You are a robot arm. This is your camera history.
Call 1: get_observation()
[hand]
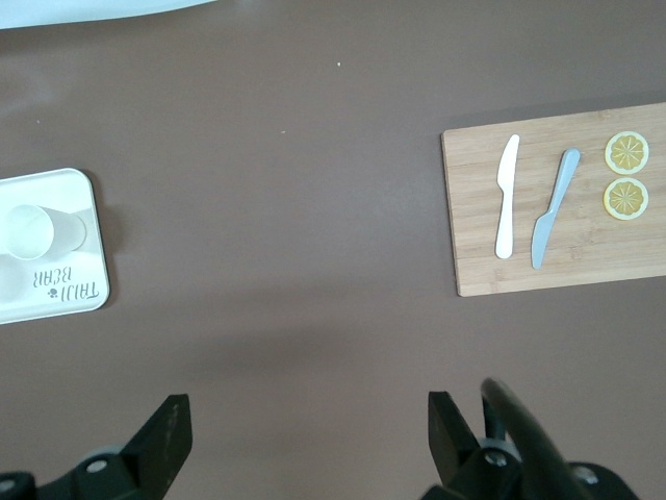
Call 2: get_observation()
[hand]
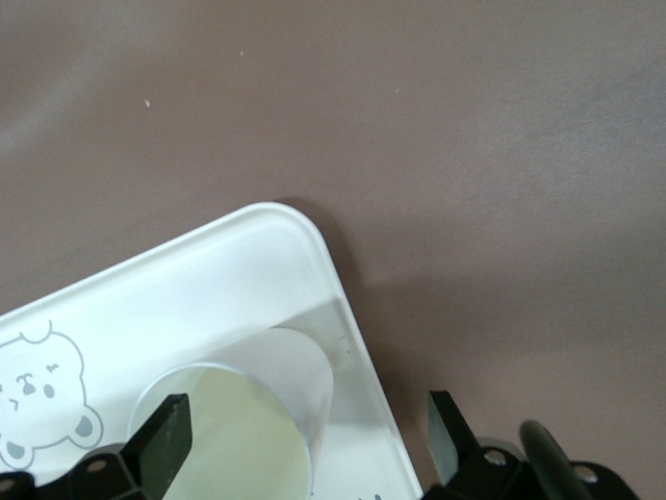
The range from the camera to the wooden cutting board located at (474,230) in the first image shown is 57 cm.
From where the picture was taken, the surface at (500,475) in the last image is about 10 cm away.
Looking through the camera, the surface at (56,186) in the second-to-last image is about 62 cm away.
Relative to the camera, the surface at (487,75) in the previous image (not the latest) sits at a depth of 57 cm.
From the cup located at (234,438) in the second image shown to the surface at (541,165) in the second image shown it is 20 cm.
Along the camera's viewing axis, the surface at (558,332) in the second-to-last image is 58 cm out.
